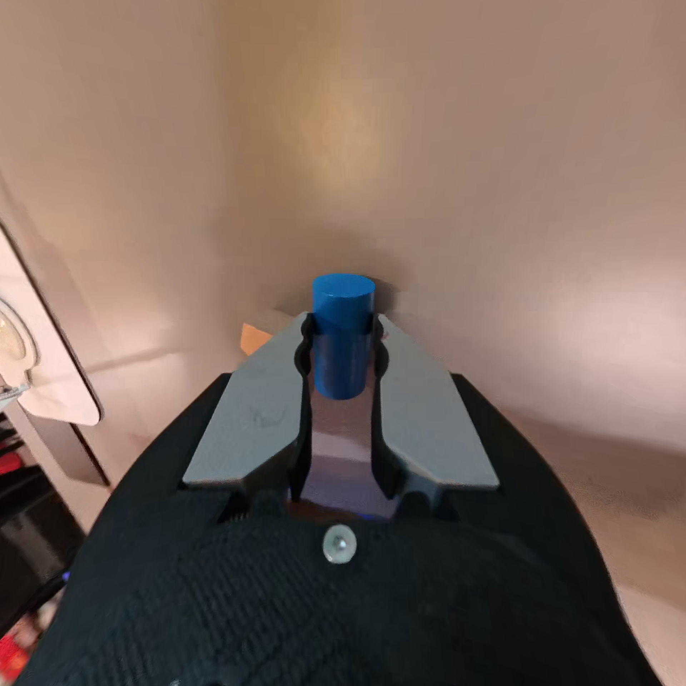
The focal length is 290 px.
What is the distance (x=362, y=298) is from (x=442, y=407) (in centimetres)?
6.2

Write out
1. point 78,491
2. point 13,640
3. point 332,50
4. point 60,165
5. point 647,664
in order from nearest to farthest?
point 647,664
point 332,50
point 60,165
point 78,491
point 13,640

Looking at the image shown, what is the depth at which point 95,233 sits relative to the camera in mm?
209

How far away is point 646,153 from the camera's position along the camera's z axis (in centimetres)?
10.1

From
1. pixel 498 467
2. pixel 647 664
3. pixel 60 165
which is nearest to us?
pixel 647 664

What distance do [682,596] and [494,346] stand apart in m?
0.180

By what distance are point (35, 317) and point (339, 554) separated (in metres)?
0.374

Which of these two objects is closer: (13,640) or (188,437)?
(188,437)

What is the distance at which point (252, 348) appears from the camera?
0.161 m

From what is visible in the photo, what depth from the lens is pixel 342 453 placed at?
0.690ft

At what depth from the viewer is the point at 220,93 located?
5.56 inches

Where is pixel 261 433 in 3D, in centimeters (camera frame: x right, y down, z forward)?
(-2.1, 2.3, 7.4)

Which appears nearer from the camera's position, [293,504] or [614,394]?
[614,394]

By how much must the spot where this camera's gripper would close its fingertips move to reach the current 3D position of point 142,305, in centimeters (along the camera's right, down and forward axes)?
(-15.5, -1.5, 7.0)

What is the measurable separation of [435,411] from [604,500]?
151mm

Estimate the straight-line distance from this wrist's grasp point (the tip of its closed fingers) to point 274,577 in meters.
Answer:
0.119

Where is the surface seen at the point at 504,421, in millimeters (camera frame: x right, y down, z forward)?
(44, 21, 78)

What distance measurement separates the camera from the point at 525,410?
15.1 centimetres

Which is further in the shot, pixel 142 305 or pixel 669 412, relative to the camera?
pixel 142 305

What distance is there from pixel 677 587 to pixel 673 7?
0.855 feet

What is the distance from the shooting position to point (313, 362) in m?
0.157

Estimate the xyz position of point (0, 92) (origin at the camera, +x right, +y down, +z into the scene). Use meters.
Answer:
(-0.223, -0.164, 0.188)

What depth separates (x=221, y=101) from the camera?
142mm

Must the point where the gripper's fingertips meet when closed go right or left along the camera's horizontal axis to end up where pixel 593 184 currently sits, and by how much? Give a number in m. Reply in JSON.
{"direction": "right", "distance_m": 0.095}

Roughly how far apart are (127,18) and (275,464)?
0.222 m

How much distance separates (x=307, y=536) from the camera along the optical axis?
5.1 cm

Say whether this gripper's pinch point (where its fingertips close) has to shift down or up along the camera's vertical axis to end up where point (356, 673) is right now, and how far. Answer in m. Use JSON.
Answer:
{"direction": "down", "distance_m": 0.057}
